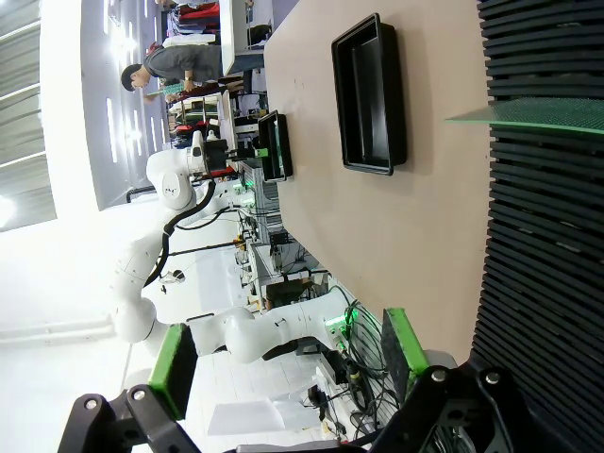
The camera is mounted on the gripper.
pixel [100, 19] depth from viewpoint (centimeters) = 363
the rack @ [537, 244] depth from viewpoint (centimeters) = 21
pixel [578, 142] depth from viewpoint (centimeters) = 16
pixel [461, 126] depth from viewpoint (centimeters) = 29
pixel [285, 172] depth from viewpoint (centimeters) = 89
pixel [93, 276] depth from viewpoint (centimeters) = 393
